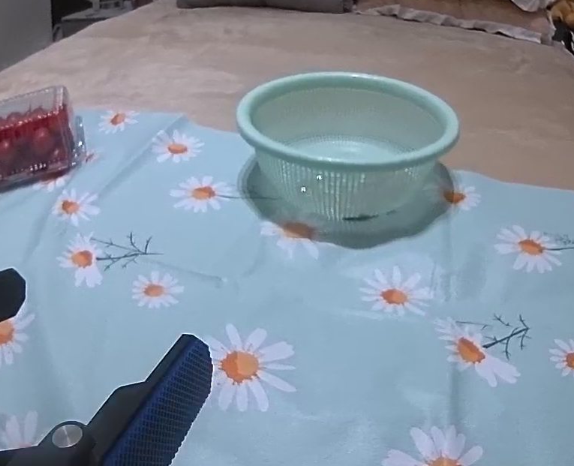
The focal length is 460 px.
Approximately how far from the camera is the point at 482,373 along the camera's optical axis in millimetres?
265

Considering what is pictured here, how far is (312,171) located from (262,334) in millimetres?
134

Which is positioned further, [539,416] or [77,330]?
[77,330]

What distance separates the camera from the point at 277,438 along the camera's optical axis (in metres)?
0.24

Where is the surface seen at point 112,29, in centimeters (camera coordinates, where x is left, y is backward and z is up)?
(50.8, -113.1, 54.0)

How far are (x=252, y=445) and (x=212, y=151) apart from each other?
0.34 meters

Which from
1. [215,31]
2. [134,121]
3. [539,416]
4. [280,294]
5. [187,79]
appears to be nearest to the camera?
[539,416]

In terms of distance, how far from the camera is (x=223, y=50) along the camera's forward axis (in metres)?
0.88

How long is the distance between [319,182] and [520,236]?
18.4 cm

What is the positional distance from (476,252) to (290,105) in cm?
25.8

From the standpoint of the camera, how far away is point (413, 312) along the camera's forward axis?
31.8cm

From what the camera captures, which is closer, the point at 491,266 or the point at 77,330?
the point at 77,330

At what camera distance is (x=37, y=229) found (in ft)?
1.25

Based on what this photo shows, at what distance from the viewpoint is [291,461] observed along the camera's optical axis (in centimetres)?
22.5

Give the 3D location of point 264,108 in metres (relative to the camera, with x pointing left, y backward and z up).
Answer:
(0.026, -0.465, 0.127)

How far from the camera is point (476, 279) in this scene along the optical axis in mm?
339

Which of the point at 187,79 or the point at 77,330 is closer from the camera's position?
the point at 77,330

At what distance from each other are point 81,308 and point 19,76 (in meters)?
0.77

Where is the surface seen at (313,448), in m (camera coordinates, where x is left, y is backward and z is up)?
(-0.009, -0.231, -0.116)

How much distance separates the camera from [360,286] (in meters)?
0.34

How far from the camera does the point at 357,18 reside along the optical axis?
1.29 m

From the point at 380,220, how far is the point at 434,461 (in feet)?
0.76

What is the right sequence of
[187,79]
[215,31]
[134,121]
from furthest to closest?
[215,31], [187,79], [134,121]
